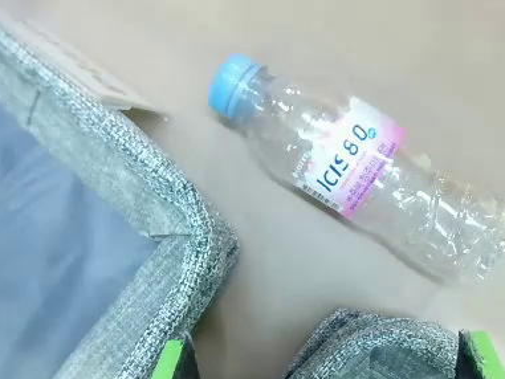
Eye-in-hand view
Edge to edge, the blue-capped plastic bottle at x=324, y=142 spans 56 millimetres.
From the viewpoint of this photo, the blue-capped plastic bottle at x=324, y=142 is 239 millimetres away.
